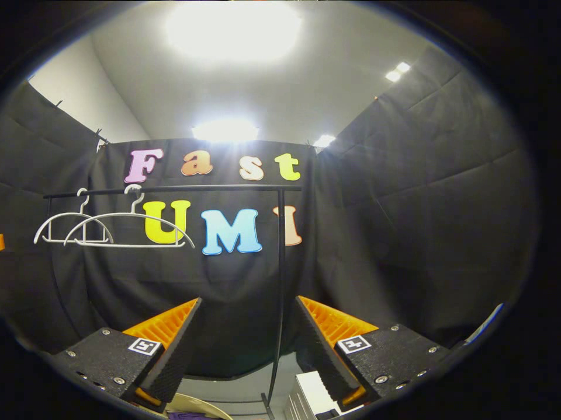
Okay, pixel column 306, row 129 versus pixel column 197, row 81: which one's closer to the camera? pixel column 197, row 81
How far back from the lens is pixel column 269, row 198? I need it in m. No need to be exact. 1.2 m
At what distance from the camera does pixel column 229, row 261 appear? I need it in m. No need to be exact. 1.0 m
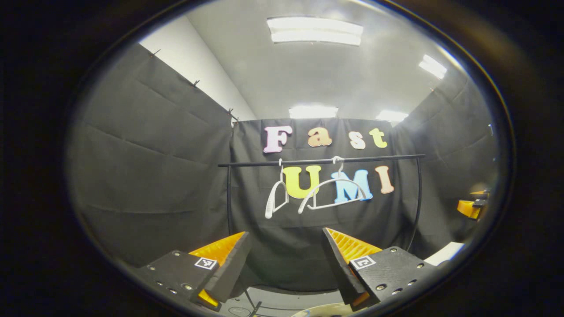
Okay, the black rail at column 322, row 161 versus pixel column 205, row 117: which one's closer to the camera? the black rail at column 322, row 161
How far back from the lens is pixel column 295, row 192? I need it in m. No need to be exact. 1.1 m
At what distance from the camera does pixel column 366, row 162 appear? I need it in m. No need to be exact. 1.1 m
